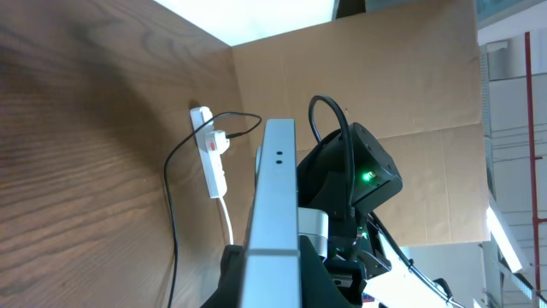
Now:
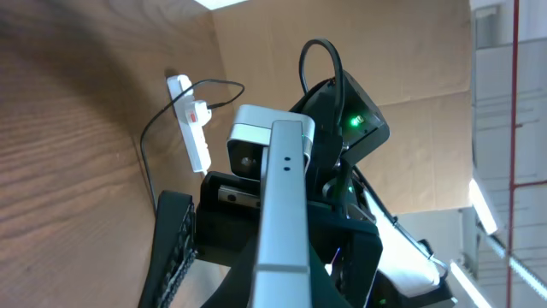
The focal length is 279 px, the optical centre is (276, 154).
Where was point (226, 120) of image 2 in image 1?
[243, 148]
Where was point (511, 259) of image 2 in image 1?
[540, 301]
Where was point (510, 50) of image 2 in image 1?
[524, 83]
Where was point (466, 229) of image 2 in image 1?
[488, 266]
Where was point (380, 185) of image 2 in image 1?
[393, 216]
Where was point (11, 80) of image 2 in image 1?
[64, 114]
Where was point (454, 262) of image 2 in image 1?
[476, 302]
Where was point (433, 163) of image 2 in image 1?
[447, 195]
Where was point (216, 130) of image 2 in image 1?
[233, 158]
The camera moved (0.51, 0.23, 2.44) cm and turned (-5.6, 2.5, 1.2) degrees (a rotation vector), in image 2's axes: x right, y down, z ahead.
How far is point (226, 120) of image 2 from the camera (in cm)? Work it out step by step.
Match in image 1: (243, 148)
Lens distortion: small
With the camera's turn undone = (243, 148) rotated by (5.6, -2.5, -1.2) degrees = (230, 121)
Parallax in x = 230 - 226 = 4 px, too small to triangulate
Estimated depth ≈ 91.5 cm
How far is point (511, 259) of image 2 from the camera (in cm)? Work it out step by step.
Match in image 1: (540, 301)
Lens distortion: small
With the camera's turn undone = (540, 301) rotated by (5.6, -2.5, -1.2) degrees = (510, 258)
Parallax in x = 510 - 511 = -1 px, too small to triangulate
Estimated depth ≈ 319.2 cm
